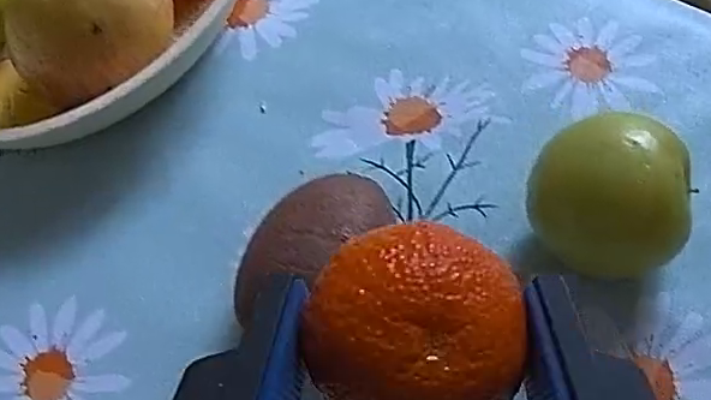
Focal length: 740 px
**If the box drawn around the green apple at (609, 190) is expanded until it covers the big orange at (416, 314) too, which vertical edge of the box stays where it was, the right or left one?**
Right.

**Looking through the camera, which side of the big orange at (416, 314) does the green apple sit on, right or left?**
Right.

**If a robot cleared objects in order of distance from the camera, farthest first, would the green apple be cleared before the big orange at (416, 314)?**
Yes.

